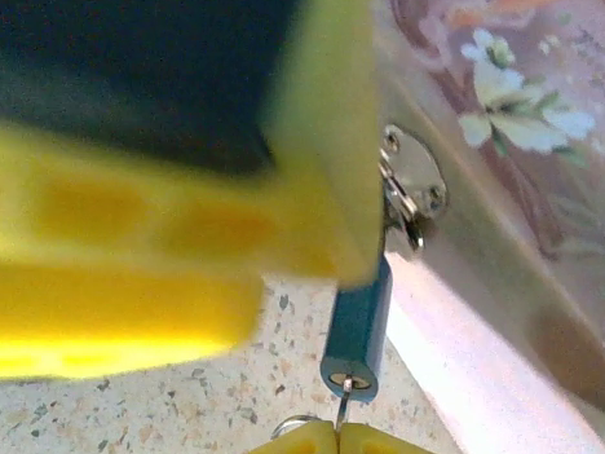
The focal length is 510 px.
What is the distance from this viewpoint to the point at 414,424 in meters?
0.153

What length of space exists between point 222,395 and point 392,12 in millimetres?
116

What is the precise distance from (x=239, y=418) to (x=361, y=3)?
0.126 metres

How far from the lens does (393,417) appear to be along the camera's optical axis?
0.154 metres

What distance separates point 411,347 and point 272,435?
5.0 centimetres

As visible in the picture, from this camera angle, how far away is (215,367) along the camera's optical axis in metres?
0.157

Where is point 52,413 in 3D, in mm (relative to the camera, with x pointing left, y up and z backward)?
(73, -54, -147)

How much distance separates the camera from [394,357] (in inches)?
6.46

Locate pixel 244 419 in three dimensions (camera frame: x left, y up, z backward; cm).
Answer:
(1.7, -5.8, -15.0)

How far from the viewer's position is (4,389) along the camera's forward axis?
14.9 cm

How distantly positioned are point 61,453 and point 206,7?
0.145 metres

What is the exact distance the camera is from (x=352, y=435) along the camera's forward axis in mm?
81

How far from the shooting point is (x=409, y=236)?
0.116 metres

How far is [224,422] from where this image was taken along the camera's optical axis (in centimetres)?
14.9

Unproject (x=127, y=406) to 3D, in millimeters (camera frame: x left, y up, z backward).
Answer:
(52, -53, -150)

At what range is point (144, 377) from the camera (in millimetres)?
154

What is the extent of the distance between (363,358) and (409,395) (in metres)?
0.068
